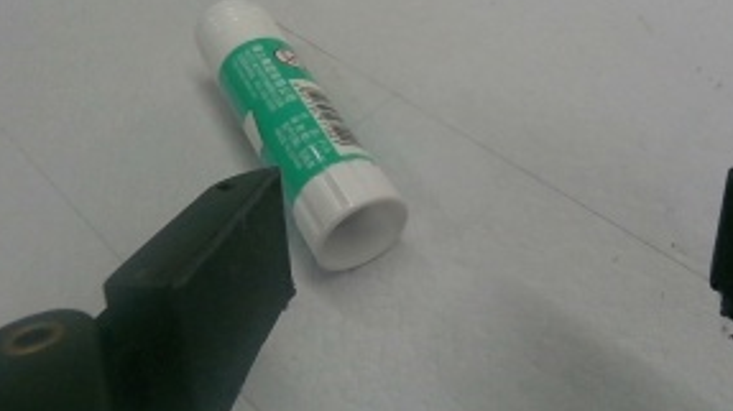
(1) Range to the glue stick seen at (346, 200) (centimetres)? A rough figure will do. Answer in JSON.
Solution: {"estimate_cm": 13}
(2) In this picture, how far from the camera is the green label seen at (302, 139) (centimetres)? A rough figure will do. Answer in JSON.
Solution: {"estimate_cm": 14}
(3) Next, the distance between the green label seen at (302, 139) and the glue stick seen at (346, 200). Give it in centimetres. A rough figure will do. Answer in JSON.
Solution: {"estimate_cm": 2}
